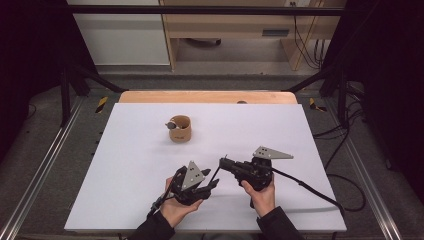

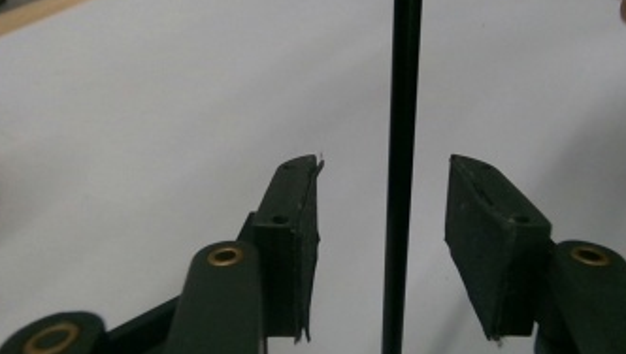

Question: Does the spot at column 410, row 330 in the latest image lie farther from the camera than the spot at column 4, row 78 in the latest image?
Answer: no

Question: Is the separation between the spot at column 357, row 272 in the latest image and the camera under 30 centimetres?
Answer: yes

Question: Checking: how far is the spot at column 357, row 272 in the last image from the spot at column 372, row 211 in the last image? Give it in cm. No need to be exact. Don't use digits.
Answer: three centimetres

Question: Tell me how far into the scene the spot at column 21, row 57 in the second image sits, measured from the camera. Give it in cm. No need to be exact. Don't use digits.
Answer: thirty-three centimetres

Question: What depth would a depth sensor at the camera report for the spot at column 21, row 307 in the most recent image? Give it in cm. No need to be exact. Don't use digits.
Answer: nineteen centimetres

